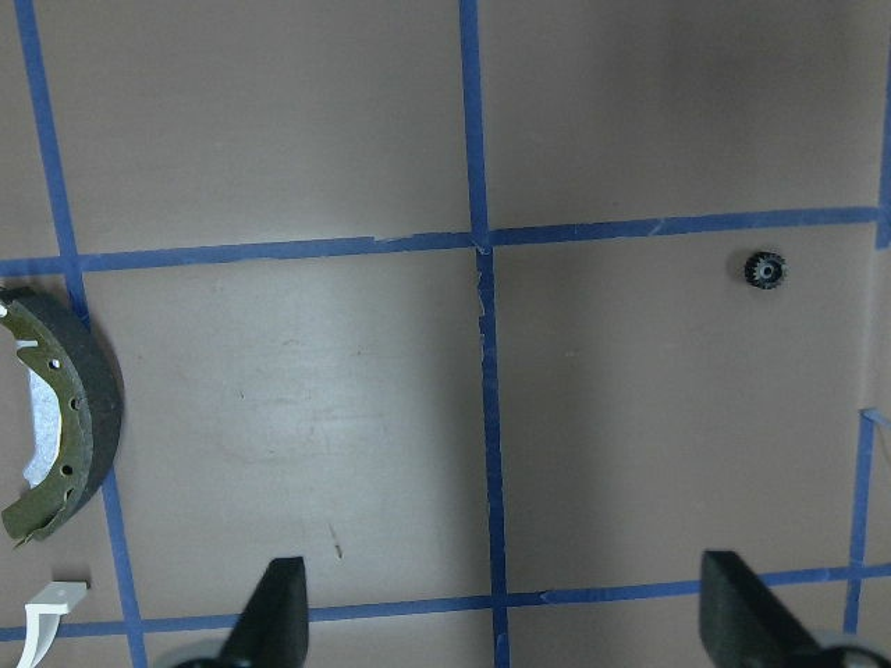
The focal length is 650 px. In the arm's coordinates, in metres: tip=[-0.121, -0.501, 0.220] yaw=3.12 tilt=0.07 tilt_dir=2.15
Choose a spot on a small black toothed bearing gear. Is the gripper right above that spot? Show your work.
Small black toothed bearing gear: pixel (766, 267)
Going straight down, the gripper lands at: (456, 363)
Error right in the picture ≈ 0.186 m
Error up in the picture ≈ 0.055 m
Picture right, in the arm's axes = (cos(yaw), sin(yaw)) = (cos(3.12), sin(3.12)) = (-1.000, 0.022)
Picture up, in the arm's axes = (-sin(yaw), cos(yaw)) = (-0.022, -1.000)
Move = error right × picture right + error up × picture up = 0.186 × (-1.000, 0.022) + 0.055 × (-0.022, -1.000) = (-0.187, -0.051) m
Goal = tip + move = (-0.121, -0.501) + (-0.187, -0.051) = (-0.308, -0.552) m
Length of the move = √((-0.187)² + (-0.051)²) = 0.194 m
Lined up (within 0.02 m)? 0.194 ≥ 0.02, so no
